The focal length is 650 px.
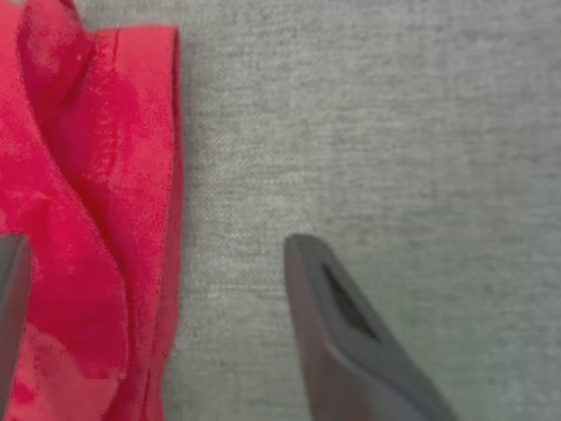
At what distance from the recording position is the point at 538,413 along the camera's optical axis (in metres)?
0.14

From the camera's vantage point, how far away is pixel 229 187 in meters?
0.14

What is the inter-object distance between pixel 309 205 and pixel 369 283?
20 millimetres

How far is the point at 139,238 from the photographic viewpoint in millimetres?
133

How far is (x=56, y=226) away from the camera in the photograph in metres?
0.13

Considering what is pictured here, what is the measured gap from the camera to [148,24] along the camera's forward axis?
143 millimetres

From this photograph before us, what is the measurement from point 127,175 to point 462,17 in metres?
0.08

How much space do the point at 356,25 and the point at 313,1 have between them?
11 millimetres

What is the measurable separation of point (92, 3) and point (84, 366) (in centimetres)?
8.3

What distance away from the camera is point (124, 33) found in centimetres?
13.8

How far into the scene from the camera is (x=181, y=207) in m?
0.14

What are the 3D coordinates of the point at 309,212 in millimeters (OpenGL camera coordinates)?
(6, 0, -141)

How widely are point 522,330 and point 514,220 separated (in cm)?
2.2

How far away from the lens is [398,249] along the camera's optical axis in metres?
0.14

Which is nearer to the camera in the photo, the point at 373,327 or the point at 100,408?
the point at 373,327

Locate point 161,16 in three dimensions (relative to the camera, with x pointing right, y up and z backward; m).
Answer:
(-0.027, 0.044, -0.143)

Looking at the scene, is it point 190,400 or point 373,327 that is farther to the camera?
point 190,400

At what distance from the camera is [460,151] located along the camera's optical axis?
0.14 metres

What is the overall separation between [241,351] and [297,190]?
0.121ft

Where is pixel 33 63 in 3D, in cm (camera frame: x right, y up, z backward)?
(-5.2, 3.2, -12.8)
